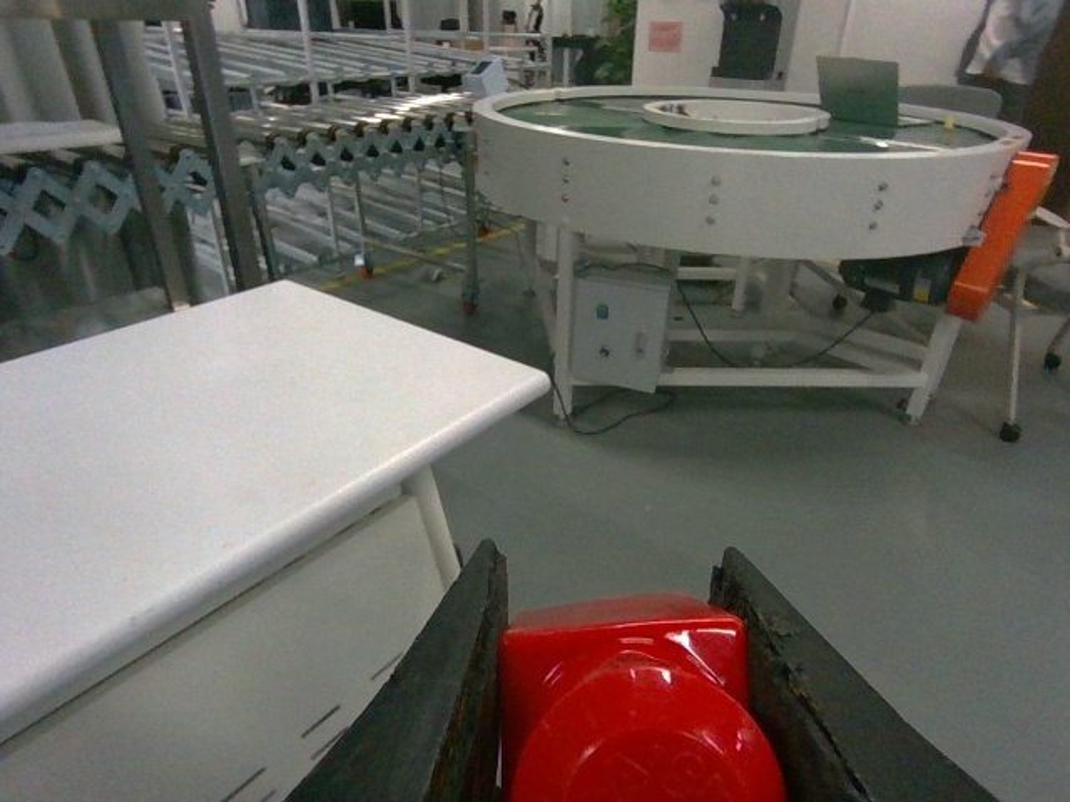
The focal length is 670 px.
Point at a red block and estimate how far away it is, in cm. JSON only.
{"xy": [621, 692], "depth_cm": 6.9}
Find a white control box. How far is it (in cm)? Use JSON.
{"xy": [614, 329], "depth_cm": 183.4}
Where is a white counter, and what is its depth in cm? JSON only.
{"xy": [203, 433], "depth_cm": 61.7}
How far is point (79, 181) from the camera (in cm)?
156.8
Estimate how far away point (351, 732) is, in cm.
6.4
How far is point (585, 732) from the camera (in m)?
0.065
